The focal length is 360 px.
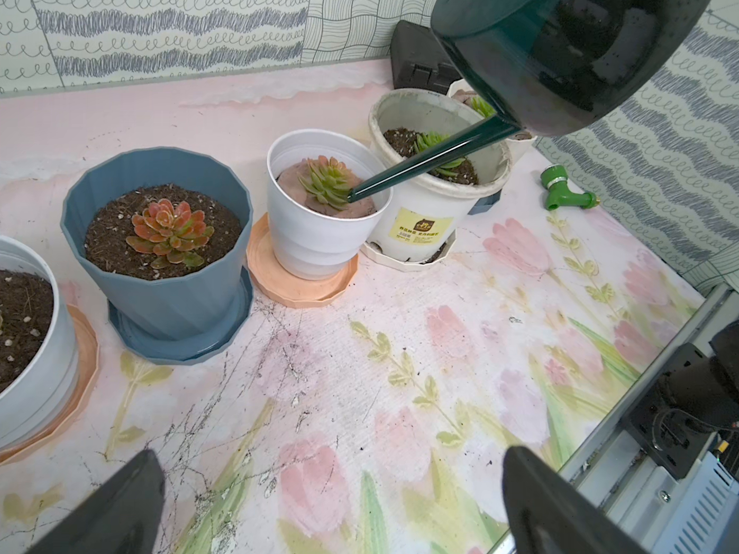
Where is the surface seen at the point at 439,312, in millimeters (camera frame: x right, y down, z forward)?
(84, 40, 454)

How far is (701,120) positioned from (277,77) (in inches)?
27.72

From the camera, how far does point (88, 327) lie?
0.310 metres

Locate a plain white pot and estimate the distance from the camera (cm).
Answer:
(309, 244), 34.5 cm

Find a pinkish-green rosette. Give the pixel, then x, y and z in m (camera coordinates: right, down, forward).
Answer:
[327, 181], at (-0.043, -0.090, 0.349)

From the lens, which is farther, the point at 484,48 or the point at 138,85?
the point at 138,85

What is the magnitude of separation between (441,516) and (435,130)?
16.09 inches

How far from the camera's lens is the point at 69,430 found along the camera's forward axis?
0.271 m

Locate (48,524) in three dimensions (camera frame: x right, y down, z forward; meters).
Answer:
(-0.233, 0.169, 0.240)

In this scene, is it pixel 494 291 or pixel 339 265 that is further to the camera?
pixel 494 291

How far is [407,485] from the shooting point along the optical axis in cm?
33.6

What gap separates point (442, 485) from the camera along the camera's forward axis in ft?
1.136

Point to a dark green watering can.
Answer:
[563, 35]

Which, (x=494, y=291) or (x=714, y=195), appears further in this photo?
(x=714, y=195)

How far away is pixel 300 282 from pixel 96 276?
20.9 cm

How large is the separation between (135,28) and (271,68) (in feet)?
0.778

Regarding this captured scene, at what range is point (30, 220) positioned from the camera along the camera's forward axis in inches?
13.74

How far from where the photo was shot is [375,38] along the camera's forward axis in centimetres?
77.9

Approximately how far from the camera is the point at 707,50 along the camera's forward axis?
58.9cm

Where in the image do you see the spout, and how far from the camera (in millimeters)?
(430, 165), 334 millimeters

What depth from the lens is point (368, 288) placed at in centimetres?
44.0
